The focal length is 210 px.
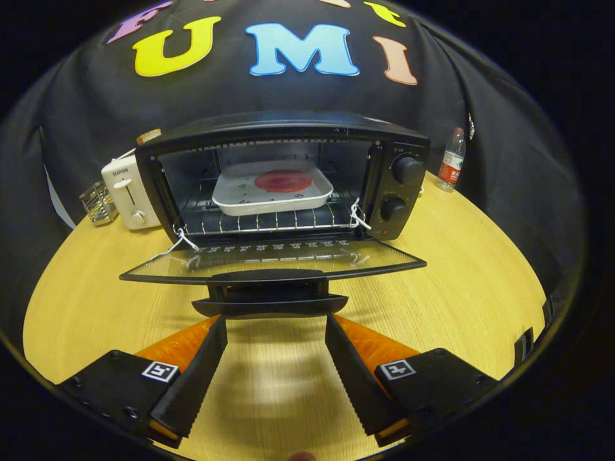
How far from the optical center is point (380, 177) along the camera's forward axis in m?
0.237

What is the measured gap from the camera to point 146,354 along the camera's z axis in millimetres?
65

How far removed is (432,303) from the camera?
226 mm

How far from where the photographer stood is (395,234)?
0.301 meters

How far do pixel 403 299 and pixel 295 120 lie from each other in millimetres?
266

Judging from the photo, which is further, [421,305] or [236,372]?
[421,305]

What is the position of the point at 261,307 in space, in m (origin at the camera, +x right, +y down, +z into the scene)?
(-0.030, 0.060, 0.132)

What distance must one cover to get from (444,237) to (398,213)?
15.6 cm

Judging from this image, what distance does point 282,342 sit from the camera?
183 millimetres

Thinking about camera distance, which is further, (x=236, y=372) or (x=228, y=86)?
(x=228, y=86)

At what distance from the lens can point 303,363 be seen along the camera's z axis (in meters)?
0.166

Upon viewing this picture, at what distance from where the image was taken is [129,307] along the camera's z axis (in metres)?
0.187

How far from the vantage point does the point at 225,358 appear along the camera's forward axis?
0.161m

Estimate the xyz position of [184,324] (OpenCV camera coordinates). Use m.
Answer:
(-0.136, 0.123, 0.185)

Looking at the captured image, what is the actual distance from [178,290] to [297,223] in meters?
0.187

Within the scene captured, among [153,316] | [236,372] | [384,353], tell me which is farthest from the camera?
[153,316]

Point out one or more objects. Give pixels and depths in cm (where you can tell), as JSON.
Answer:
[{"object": "pale wooden table", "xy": [460, 276]}, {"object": "white toaster", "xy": [127, 193], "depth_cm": 25.6}, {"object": "small clear holder", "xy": [98, 202]}, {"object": "plastic bottle", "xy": [451, 160]}, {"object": "wire rack", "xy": [268, 221]}]

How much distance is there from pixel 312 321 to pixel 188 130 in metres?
0.281
